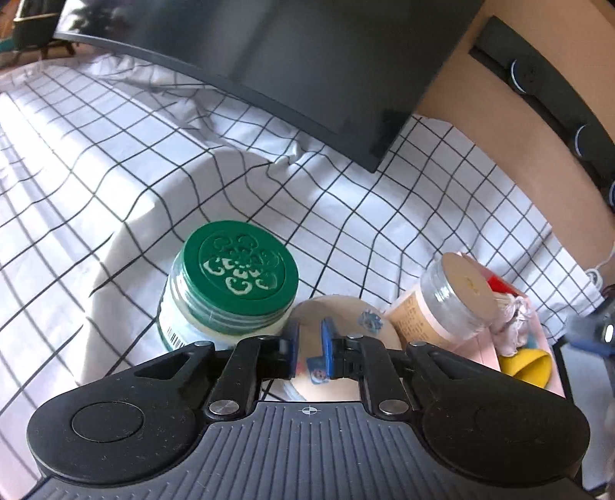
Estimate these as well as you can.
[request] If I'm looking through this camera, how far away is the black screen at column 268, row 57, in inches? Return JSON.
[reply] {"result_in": 10.7}
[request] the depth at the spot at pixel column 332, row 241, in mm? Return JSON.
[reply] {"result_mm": 331}
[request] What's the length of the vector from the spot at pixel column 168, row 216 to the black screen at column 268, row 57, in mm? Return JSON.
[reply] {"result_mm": 215}
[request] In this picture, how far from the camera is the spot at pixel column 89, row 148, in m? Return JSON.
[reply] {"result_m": 0.202}
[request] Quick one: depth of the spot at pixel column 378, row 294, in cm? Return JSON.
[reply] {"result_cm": 30.8}
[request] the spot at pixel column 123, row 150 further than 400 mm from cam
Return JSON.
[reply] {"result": false}
